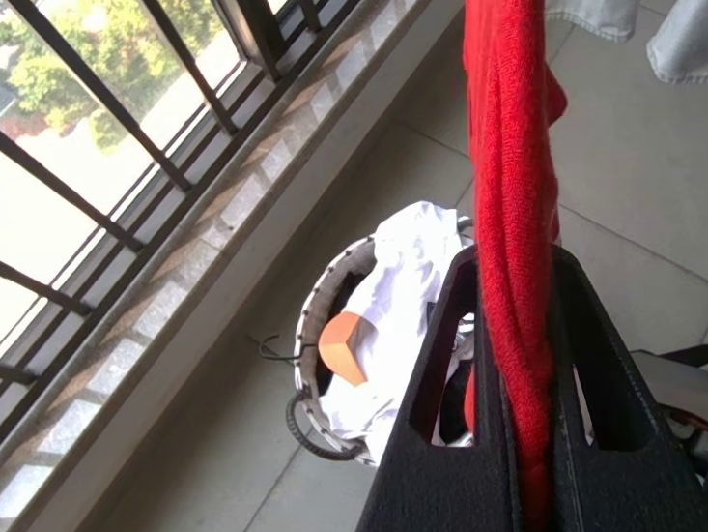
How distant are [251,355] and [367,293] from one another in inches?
17.28

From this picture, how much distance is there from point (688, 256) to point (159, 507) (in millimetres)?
1136

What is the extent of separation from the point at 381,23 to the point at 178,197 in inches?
19.61

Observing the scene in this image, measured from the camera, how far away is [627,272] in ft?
4.01

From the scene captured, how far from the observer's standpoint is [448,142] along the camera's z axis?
1.37 meters

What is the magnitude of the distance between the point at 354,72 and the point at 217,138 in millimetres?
277

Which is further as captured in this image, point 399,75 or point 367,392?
point 399,75

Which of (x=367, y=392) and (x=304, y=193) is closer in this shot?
(x=367, y=392)

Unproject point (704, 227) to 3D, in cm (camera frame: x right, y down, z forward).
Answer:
(73.3, -8.1, 122.2)

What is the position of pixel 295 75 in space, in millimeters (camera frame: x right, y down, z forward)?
(-96, -340, 1190)

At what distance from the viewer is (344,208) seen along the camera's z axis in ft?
4.45

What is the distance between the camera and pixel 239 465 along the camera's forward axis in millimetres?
1217

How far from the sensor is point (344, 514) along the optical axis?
1145mm

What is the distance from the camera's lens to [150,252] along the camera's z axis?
110.7cm

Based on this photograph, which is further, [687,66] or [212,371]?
[212,371]

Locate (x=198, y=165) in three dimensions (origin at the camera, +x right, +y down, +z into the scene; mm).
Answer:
(-252, -167, 1142)

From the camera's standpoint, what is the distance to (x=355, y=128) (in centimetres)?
129.6

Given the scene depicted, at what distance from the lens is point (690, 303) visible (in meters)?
1.18

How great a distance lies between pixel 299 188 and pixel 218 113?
22.1cm

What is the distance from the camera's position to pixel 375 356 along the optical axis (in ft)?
2.92

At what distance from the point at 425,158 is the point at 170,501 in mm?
835
